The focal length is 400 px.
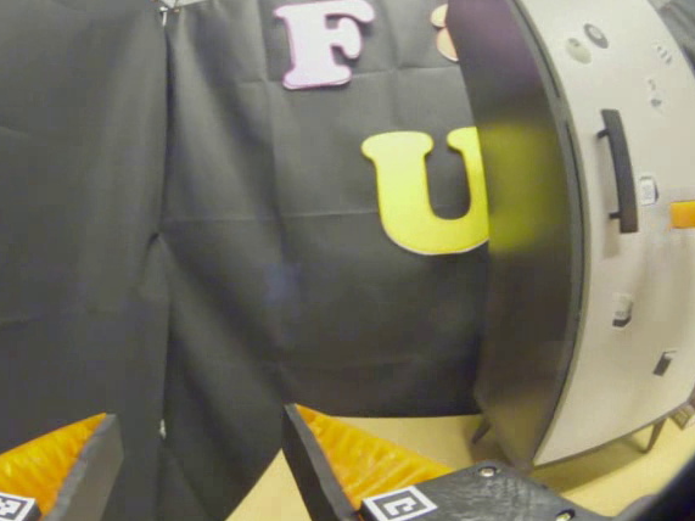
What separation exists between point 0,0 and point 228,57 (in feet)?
2.17

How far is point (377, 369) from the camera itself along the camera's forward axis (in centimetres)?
92.9

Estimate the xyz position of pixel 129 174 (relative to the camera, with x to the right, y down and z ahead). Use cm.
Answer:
(-51.7, -23.5, 80.7)

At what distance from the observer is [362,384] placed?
938mm

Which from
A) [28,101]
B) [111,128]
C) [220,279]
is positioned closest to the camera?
[28,101]

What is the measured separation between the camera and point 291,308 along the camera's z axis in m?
0.94

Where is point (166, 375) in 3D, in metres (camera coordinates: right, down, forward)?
(-0.462, 0.370, 0.934)

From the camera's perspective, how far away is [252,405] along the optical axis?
96.4cm

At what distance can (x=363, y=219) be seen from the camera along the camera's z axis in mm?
916

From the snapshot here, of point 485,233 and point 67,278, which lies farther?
point 485,233

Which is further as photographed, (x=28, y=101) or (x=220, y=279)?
(x=220, y=279)

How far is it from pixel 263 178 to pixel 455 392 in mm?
777

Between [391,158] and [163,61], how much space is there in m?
0.77

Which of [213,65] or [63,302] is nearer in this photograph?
[63,302]

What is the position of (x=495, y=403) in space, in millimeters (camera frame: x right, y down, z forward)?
(282, 278, 613)

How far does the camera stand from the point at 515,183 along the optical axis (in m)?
0.55

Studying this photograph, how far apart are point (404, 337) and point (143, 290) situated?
64.2cm

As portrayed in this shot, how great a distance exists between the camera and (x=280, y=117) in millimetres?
927

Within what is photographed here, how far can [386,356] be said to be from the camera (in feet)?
3.03

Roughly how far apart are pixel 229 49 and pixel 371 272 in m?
0.81

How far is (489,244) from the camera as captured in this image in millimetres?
716

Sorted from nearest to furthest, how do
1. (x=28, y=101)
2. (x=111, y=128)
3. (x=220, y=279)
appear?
(x=28, y=101), (x=111, y=128), (x=220, y=279)

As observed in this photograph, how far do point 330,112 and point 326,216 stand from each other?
0.985 feet
